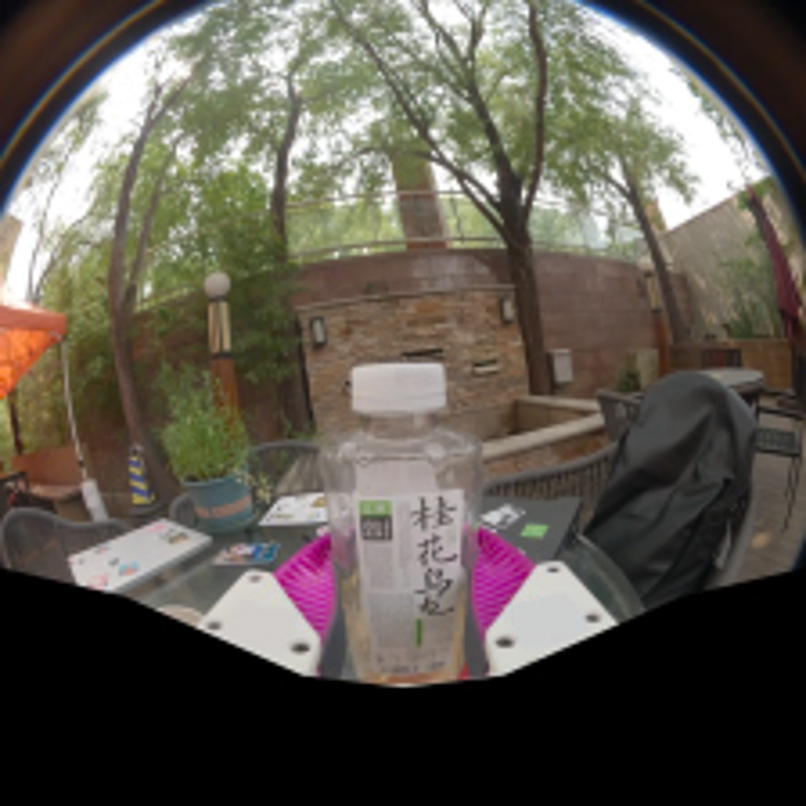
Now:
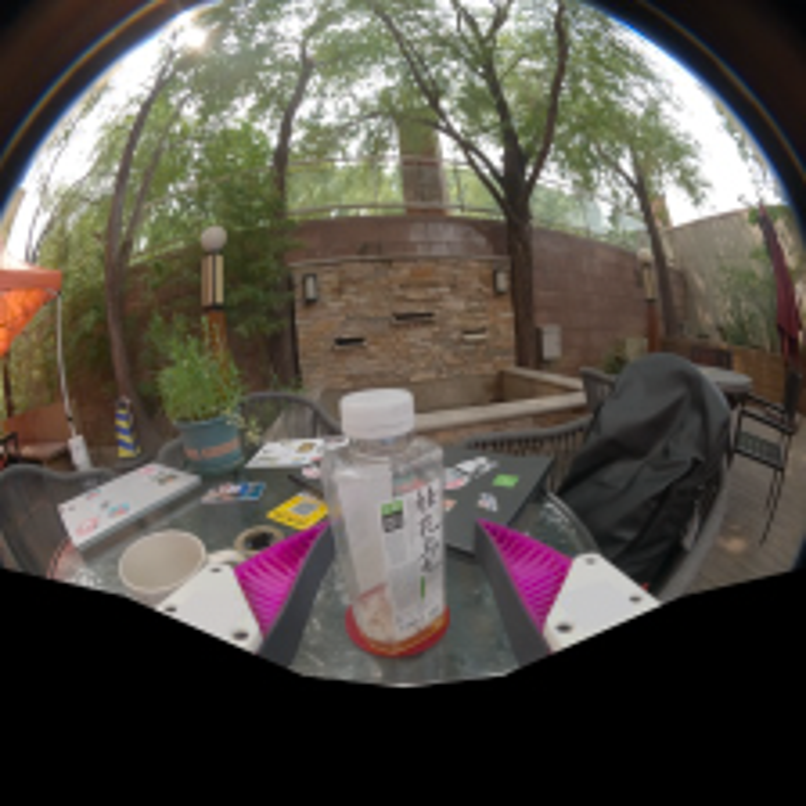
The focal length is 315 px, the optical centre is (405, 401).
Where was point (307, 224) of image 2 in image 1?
[311, 267]
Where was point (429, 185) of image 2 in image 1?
[428, 218]
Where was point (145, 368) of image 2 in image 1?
[156, 416]
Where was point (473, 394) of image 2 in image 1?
[489, 427]
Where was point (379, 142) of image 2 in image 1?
[375, 178]
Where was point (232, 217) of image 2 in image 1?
[235, 263]
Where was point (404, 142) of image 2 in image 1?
[399, 176]
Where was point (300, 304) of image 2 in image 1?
[309, 348]
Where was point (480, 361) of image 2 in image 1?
[493, 393]
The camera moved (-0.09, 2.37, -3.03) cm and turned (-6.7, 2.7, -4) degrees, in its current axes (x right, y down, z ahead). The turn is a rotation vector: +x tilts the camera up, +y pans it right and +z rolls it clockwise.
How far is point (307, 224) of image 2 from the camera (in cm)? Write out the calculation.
In image 1: (311, 267)
Lens distortion: too large to triangulate
Depth by eye ~ 308.3 cm
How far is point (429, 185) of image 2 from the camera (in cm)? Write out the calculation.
In image 1: (428, 218)
Lens distortion: too large to triangulate
Depth by eye ~ 327.0 cm
